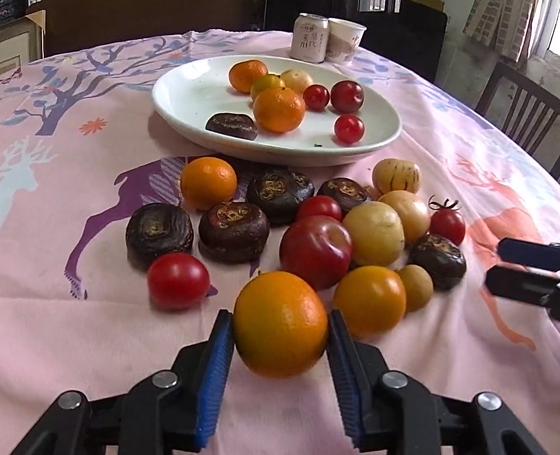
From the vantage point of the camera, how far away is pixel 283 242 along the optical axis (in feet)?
0.542

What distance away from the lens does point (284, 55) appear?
0.539 meters

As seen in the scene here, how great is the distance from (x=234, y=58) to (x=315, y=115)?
146 millimetres

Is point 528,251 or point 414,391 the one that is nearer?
point 414,391

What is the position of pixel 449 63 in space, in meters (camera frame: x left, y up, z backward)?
(-0.929, 0.915, -1.423)

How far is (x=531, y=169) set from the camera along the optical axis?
35.4cm

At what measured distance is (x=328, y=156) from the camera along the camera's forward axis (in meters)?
0.232

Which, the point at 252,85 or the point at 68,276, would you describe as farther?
the point at 252,85

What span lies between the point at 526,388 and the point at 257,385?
0.159 m

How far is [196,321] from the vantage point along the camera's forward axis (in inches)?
6.12

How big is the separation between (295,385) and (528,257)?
0.615 feet

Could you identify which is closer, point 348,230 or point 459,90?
point 348,230

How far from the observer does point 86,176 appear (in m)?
0.225

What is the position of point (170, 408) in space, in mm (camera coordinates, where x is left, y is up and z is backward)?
(27, -44, -66)

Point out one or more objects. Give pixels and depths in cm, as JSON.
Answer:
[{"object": "can", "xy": [308, 37], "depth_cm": 49.6}, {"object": "paper cup", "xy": [346, 40], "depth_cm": 51.0}, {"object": "chair", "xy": [527, 121], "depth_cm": 71.6}, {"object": "white oval plate", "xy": [190, 97], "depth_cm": 32.0}]

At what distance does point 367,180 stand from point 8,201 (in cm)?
30.6

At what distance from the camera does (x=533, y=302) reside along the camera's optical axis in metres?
0.129

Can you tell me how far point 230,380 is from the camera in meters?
0.134
